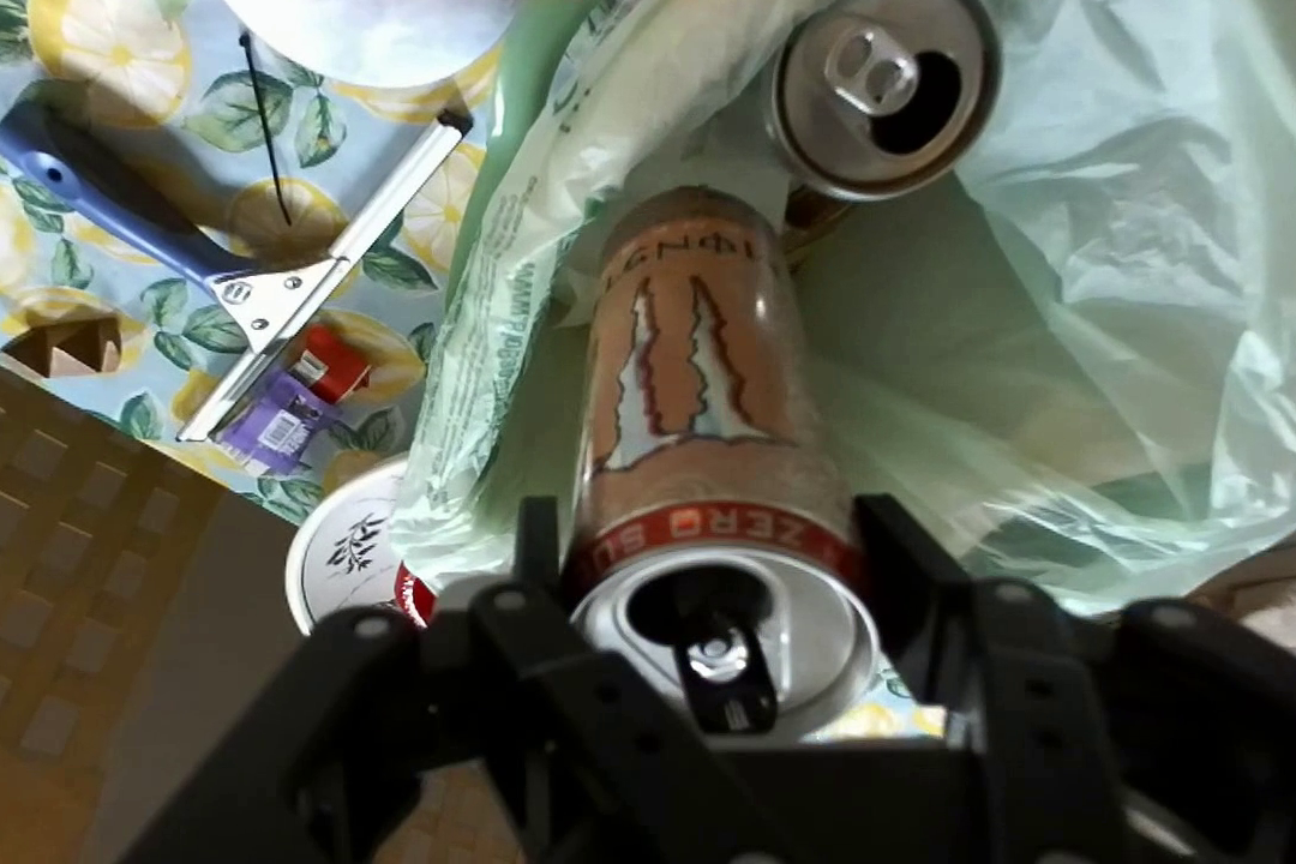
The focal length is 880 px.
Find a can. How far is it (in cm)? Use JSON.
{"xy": [713, 583], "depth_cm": 14.5}
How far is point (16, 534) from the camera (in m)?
0.726
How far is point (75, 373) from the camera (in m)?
0.535
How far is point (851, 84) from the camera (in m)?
0.210
